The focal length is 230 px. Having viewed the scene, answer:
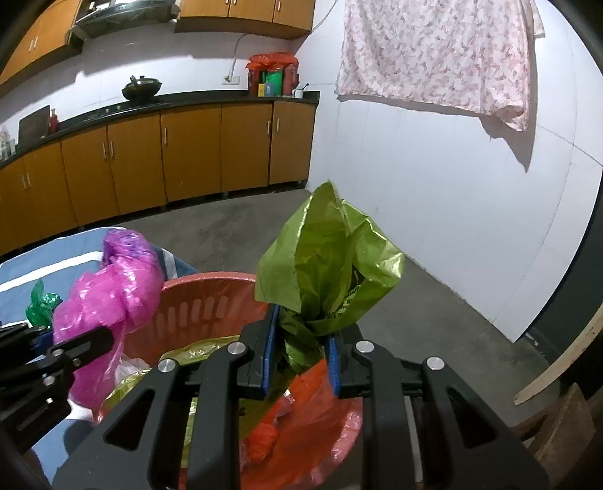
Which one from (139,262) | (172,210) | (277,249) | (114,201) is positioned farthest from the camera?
(172,210)

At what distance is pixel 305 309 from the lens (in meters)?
0.09

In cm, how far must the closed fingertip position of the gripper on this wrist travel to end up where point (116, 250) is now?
14.4

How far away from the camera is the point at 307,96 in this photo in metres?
1.62

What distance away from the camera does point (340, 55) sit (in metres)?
1.22

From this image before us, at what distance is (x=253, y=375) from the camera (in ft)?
0.22

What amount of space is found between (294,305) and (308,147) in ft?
6.14

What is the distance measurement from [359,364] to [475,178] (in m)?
1.10

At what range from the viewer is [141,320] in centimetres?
11.9

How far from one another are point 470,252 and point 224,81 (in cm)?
217.0

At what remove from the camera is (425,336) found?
78.8cm

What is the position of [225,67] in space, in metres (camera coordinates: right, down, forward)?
(-0.658, -1.535, 1.489)

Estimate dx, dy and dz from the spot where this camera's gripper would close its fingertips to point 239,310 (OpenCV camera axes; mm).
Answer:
(-87, 53, 176)

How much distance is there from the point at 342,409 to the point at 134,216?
5.751 feet

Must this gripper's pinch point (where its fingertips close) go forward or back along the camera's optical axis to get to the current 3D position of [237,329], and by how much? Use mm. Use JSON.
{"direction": "forward", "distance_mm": 189}

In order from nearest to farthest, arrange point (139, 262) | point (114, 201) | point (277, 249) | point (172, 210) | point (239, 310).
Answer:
point (277, 249) → point (139, 262) → point (239, 310) → point (114, 201) → point (172, 210)

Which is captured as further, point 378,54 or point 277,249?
point 378,54

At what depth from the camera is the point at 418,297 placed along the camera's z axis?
3.210 ft

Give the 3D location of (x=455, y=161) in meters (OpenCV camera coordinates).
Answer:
(0.714, -0.387, 0.854)

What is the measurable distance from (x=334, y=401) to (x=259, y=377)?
177 millimetres

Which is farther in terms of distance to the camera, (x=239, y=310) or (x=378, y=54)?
(x=378, y=54)

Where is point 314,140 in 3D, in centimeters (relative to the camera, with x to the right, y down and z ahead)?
(10.3, -83.8, 173.1)

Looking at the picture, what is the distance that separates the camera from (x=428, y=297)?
0.98 meters

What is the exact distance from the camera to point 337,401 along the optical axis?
0.608ft

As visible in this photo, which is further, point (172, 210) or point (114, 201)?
point (172, 210)

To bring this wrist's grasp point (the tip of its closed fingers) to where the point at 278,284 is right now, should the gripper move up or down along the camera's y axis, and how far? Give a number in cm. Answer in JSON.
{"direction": "up", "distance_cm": 2.2}
